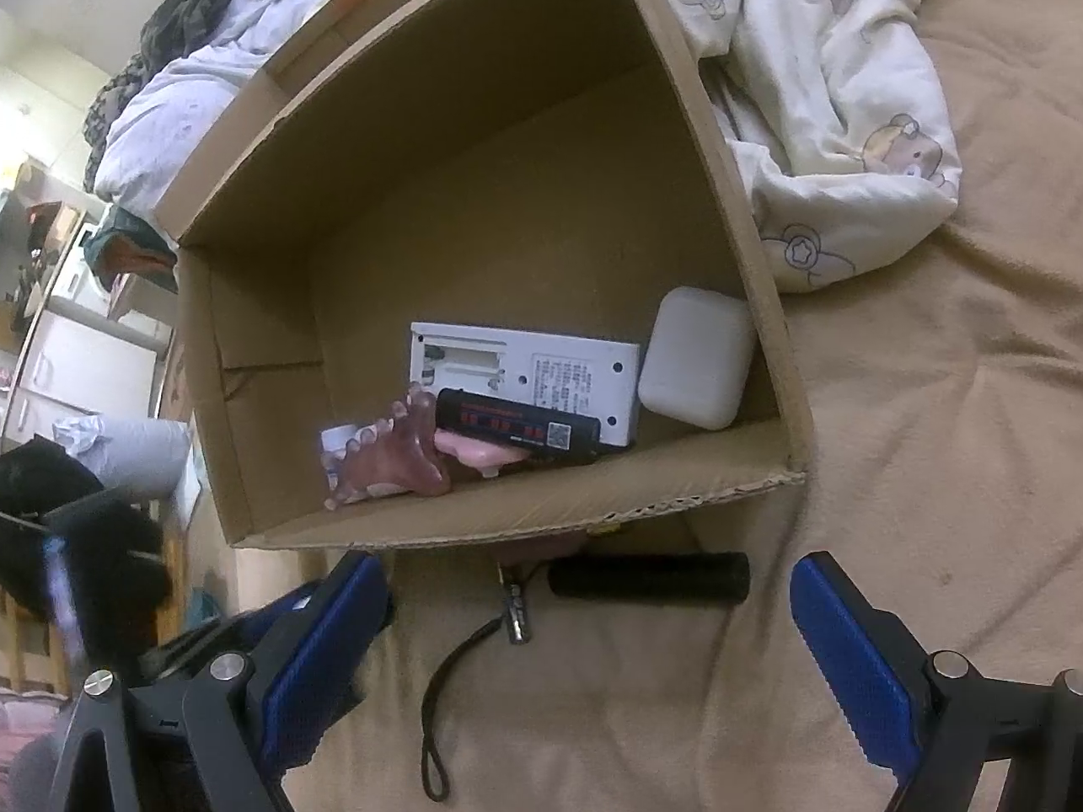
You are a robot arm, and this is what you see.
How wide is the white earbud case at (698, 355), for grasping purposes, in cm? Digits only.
4.2
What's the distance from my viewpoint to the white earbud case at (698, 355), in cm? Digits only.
20.0
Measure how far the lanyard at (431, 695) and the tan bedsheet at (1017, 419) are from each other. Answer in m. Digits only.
0.298
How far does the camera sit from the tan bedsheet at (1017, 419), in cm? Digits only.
15.2
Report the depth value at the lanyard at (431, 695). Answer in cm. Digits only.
23.1
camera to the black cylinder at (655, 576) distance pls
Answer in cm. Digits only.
20.2
